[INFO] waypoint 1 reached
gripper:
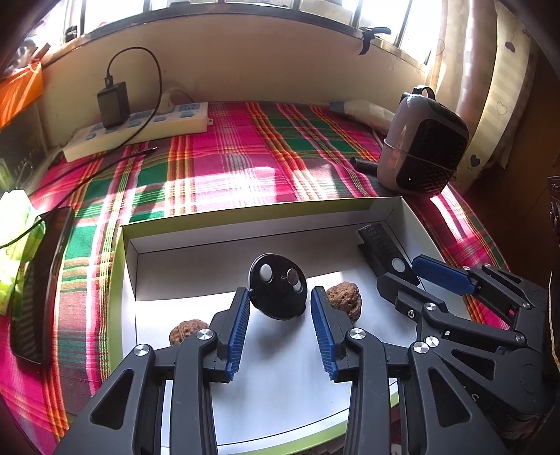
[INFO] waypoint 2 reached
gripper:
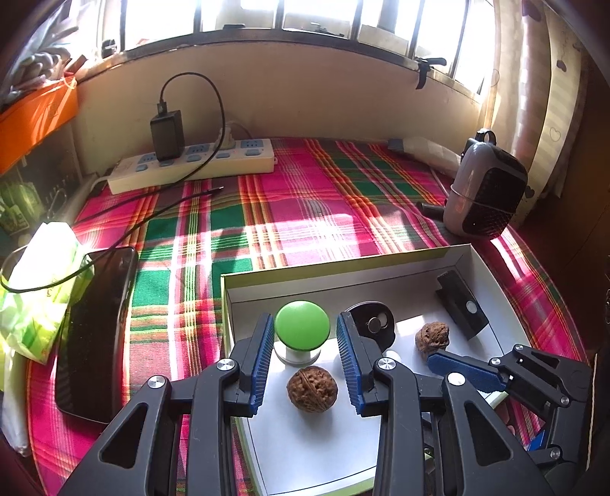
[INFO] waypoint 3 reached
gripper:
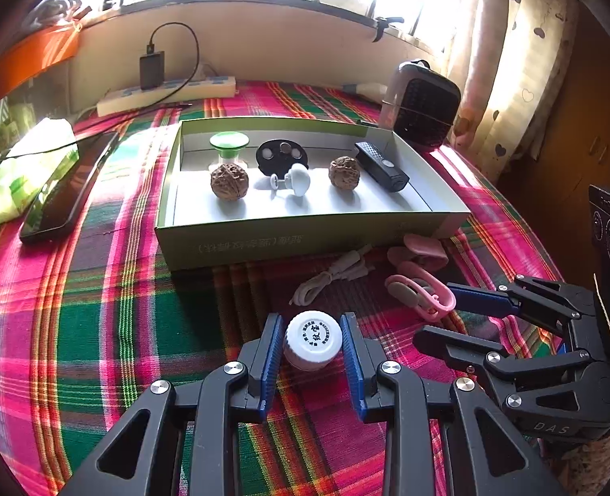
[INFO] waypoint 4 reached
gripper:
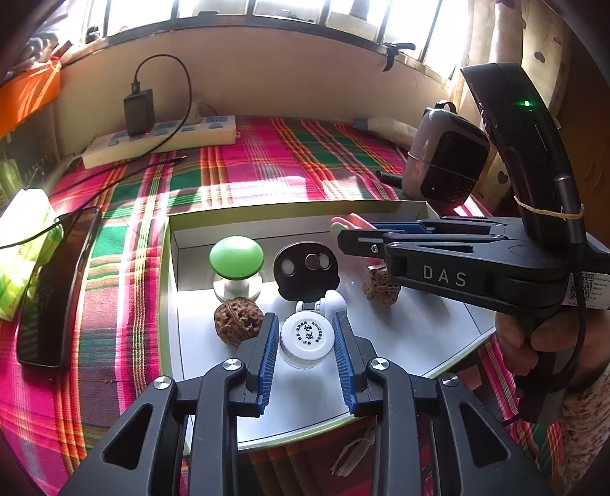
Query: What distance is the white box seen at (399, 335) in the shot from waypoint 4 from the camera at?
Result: Looks like 15.5 cm.
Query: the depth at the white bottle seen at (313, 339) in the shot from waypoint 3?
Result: Somewhere near 10.6 cm.
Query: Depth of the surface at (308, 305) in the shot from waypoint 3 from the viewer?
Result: Roughly 13.9 cm from the viewpoint.
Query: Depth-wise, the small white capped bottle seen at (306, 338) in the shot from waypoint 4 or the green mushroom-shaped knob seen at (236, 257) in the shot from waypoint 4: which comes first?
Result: the small white capped bottle
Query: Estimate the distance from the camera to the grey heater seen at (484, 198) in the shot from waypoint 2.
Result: It's about 21.3 cm away.
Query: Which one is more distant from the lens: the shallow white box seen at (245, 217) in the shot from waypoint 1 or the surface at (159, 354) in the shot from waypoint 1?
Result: That would be the shallow white box seen at (245, 217) in the shot from waypoint 1.
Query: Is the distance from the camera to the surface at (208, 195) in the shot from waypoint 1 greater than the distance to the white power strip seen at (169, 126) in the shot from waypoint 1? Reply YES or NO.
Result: NO
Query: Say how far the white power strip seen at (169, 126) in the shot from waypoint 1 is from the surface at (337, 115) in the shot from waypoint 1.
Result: Close to 33.2 cm.
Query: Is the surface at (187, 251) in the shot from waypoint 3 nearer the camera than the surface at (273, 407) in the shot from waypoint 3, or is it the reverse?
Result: The surface at (273, 407) in the shot from waypoint 3 is the nearer one.
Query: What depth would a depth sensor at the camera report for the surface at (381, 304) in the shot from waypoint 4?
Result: Around 16.9 cm.
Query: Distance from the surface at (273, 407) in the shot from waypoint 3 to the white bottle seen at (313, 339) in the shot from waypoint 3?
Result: approx 4.0 cm
